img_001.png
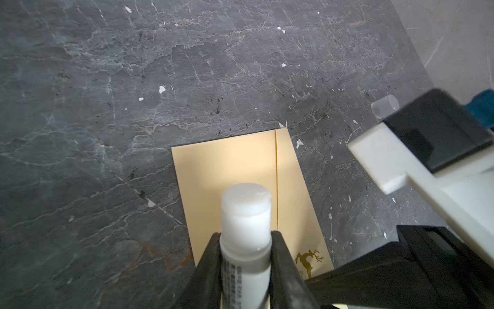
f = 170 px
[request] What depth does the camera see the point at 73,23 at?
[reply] 11.9 centimetres
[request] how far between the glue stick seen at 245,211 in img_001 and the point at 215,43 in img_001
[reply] 15.6 centimetres
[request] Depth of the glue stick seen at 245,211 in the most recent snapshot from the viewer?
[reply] 7.1 centimetres
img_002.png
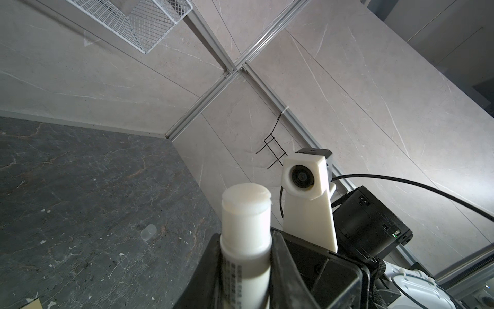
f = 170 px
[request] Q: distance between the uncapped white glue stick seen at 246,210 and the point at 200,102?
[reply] 78.5 centimetres
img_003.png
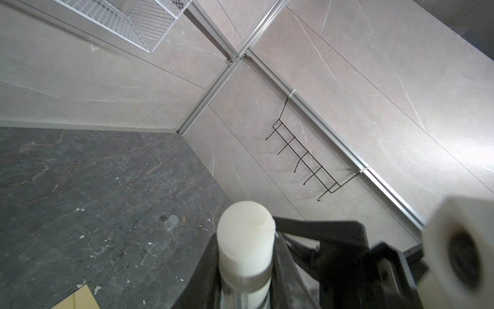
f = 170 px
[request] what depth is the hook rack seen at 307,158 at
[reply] 69.7 centimetres
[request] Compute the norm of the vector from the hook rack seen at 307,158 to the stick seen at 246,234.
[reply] 68.0 centimetres
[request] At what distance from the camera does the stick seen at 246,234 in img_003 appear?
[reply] 6.3 centimetres
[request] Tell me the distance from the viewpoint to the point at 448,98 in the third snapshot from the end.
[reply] 7.7 centimetres
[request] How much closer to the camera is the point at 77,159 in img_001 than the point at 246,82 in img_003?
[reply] 66.5 centimetres
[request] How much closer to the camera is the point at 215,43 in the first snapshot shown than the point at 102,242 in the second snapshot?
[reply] 17.3 centimetres
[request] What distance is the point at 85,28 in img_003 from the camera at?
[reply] 35.0 centimetres
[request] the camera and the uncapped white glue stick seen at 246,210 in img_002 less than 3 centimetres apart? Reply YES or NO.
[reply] NO
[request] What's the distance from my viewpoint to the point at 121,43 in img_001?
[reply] 12.9 centimetres
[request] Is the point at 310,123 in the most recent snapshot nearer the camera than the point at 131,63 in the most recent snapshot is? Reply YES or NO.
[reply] NO
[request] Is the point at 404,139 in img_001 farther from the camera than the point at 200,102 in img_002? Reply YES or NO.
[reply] NO
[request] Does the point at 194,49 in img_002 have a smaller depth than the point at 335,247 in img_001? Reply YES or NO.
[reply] NO
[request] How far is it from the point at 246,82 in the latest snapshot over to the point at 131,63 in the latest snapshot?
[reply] 43.7 centimetres
